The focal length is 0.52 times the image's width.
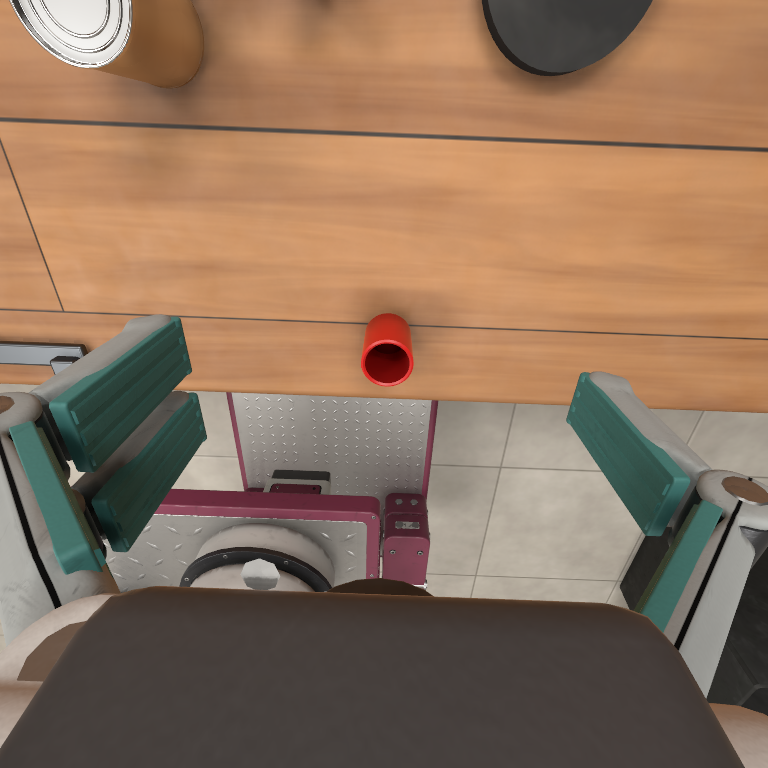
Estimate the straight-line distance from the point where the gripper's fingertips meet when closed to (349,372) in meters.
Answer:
0.25

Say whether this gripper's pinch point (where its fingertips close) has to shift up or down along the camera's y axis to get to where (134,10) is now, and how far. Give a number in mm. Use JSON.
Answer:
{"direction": "up", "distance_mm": 175}

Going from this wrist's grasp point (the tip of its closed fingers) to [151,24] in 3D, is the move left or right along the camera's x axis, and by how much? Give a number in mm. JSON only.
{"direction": "left", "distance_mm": 117}

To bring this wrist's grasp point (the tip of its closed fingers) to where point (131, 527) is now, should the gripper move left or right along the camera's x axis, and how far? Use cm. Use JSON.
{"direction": "left", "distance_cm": 6.3}

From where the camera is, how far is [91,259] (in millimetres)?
334

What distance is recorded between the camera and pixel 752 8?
0.822 feet

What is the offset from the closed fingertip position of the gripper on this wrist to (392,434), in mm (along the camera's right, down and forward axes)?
(22, 131, 955)

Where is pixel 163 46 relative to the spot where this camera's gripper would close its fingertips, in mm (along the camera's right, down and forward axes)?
(-120, -185, 92)

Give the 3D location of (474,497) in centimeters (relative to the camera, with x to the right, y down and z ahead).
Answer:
(33.3, 41.8, 152.3)

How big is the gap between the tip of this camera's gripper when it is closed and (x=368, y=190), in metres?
0.22

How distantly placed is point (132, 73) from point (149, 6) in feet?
0.12

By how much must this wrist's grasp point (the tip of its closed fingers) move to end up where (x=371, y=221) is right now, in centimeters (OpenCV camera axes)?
(-1.0, -12.5, 18.3)

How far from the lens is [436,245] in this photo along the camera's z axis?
323mm

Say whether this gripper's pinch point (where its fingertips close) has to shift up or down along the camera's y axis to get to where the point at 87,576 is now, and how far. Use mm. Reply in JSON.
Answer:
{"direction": "down", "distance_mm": 24}

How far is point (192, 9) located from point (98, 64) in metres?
0.09

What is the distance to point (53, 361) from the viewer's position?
14.24 inches

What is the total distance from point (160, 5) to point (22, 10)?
0.06 metres

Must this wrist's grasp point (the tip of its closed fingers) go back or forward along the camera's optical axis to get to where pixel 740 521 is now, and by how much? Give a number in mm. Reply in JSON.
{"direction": "back", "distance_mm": 54}

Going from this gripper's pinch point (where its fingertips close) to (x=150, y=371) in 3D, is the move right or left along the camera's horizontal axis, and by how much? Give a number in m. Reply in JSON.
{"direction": "left", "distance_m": 0.061}

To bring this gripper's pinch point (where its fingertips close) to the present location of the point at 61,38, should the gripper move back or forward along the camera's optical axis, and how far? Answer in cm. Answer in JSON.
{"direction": "forward", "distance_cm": 6.7}
